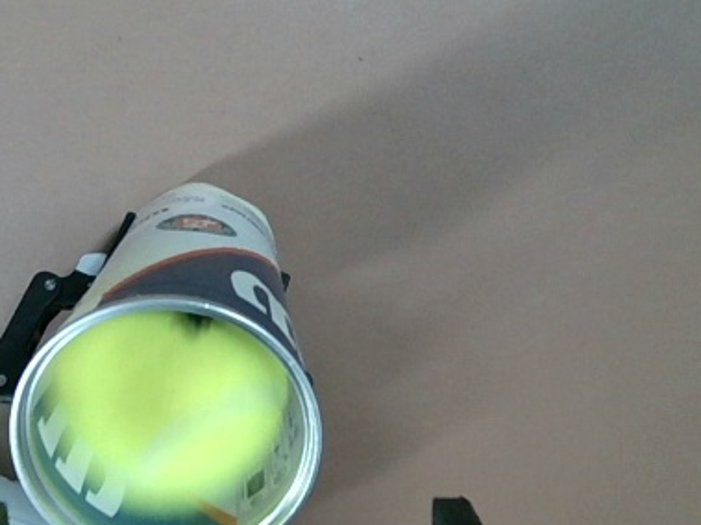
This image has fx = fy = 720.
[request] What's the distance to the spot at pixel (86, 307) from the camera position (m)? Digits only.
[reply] 0.172
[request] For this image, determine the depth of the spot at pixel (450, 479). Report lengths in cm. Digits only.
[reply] 42.1
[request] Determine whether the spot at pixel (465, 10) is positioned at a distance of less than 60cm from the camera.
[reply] Yes.
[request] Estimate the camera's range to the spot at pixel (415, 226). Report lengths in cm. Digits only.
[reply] 38.2
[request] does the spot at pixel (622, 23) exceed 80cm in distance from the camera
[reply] No.
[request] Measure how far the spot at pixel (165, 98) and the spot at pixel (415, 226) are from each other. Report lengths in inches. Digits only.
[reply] 5.7
